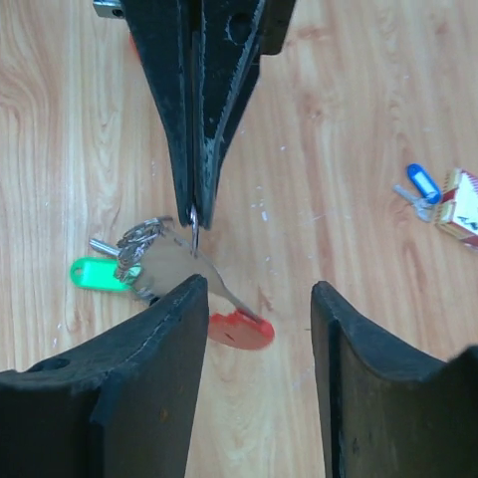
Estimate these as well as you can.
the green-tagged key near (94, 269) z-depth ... 31.1 cm.
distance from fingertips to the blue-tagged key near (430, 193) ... 34.2 cm.
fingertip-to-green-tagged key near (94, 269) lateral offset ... Left: 12.7 cm.
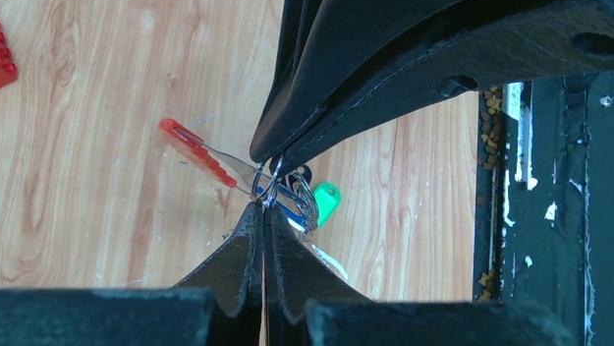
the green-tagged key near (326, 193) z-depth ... 33.4 cm.
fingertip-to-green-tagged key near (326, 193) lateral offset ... Right: 4.6 cm.
